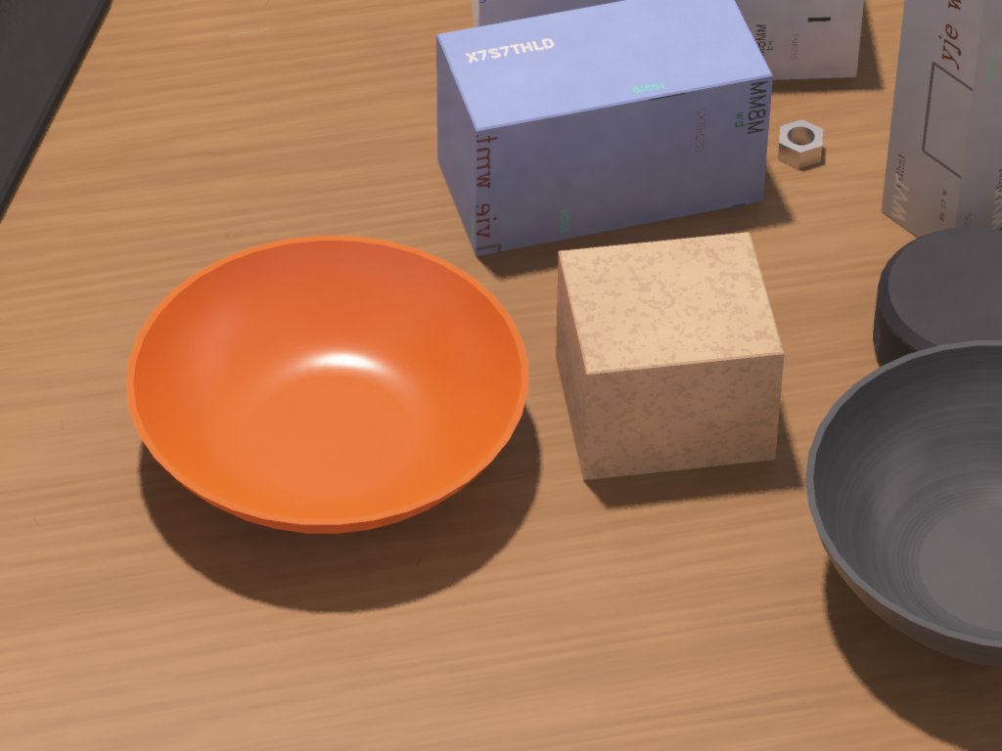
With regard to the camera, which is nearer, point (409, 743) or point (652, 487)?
point (409, 743)

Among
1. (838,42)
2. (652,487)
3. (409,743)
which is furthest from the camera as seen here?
(838,42)

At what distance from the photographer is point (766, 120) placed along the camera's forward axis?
1.602 meters

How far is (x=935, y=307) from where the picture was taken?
1543 millimetres

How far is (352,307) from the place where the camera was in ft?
5.135

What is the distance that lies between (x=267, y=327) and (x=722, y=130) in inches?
8.52

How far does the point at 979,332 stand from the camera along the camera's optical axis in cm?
153.2

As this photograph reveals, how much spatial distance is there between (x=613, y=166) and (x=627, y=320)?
12.2cm

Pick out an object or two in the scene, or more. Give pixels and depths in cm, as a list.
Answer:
- box [601, 119]: 157.4 cm
- nut [800, 136]: 166.1 cm

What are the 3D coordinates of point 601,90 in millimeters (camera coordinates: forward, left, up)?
(1576, -43, 122)

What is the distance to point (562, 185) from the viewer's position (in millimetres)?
1595

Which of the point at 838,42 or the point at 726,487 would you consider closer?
the point at 726,487

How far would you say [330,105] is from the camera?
168.1 cm

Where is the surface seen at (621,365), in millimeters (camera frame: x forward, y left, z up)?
(1477, -48, 4)

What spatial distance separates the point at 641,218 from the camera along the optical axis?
1.623m

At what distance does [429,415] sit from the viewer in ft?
5.052

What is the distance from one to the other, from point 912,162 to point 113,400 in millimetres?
360

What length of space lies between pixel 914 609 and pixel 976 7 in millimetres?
250
